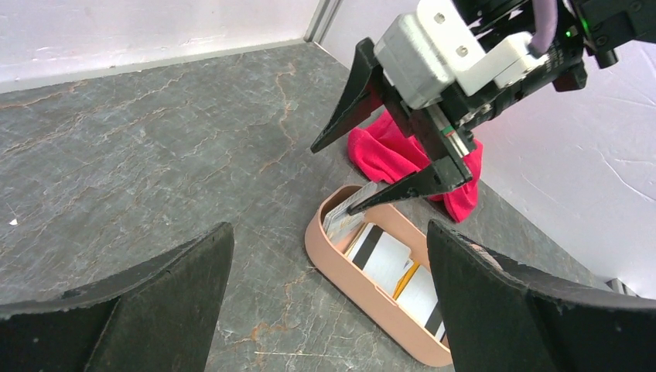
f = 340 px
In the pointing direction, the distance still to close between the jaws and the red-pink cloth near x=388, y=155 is 23 cm.
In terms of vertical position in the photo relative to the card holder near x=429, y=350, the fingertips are further up.
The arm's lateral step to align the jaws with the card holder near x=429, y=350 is 8 cm right.
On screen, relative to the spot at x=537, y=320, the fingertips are higher.
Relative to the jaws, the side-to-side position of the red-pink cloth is 8 cm right.
